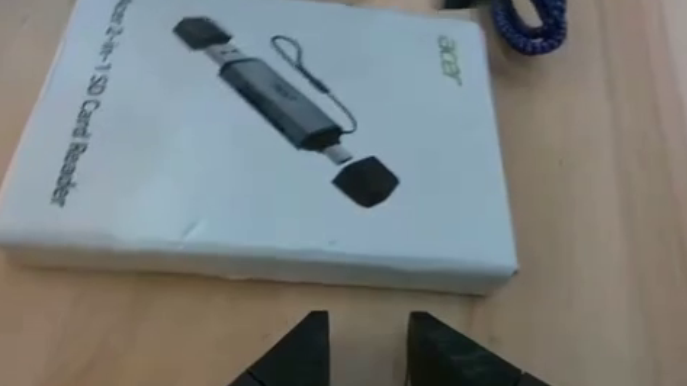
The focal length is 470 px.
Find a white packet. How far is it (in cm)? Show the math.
Location: (250, 131)
Opposite edges: (28, 119), (500, 152)
Size in pixels = √((500 − 28)² + (152 − 119)²) = 473 px
Real size ≈ 11.3 cm
Distance = focal length × real size / size in pixels = 470 × 11.3 / 473 = 11.2 cm
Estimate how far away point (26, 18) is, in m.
0.139
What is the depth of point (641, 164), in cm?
13.2
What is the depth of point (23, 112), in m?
0.124
